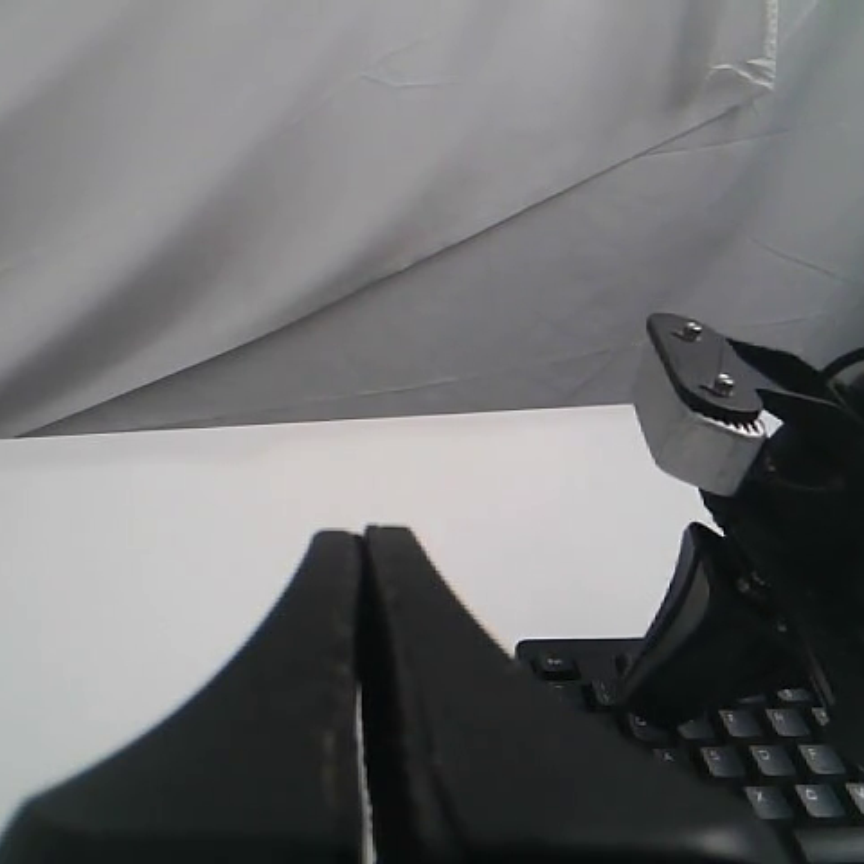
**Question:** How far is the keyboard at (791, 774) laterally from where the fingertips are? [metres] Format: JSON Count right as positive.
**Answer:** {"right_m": 0.121}

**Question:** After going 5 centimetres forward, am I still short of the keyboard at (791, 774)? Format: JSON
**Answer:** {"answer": true}

